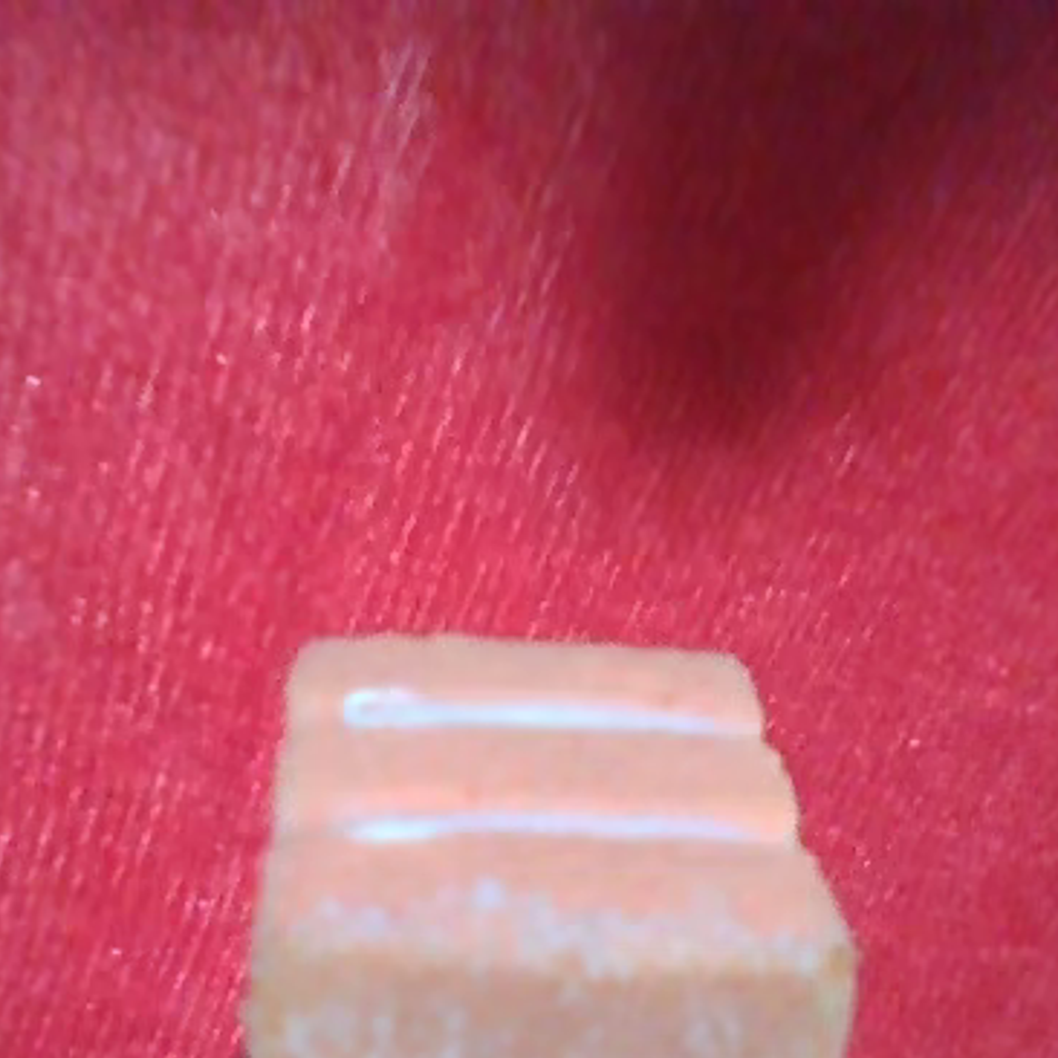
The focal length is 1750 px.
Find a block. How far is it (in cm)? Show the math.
Pixel: (547, 1013)
Edges: (244, 1011), (851, 1011)
Apparent size = 851 - 244 = 607 px
Real size: about 2.7 cm
Depth = focal length * real size / apparent size = 1750 * 2.7 / 607 = 7.8 cm
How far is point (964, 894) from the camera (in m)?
0.240
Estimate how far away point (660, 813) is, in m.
0.087
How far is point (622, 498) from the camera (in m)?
0.202
